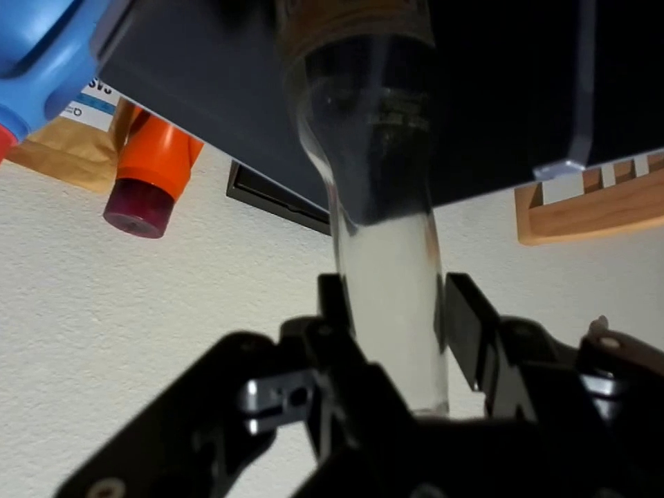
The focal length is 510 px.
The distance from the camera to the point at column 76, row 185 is 67 cm.
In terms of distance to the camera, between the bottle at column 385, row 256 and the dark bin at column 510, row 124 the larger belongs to the dark bin.
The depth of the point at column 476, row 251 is 99 cm.
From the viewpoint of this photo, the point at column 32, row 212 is 65 cm away.
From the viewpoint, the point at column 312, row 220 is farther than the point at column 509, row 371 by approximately 72 cm.
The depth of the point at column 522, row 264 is 104 cm.
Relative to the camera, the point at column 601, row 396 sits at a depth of 12 cm.
